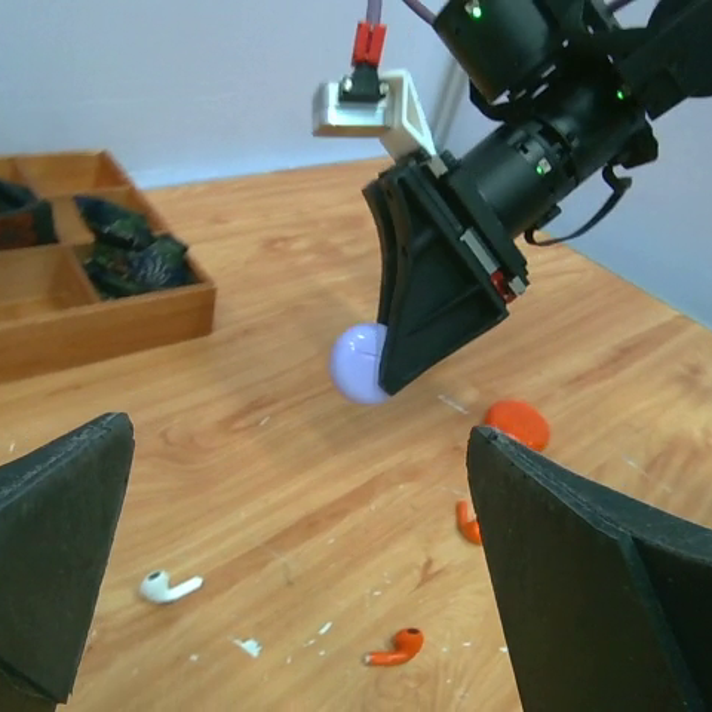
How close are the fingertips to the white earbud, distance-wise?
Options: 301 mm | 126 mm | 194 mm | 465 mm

194 mm

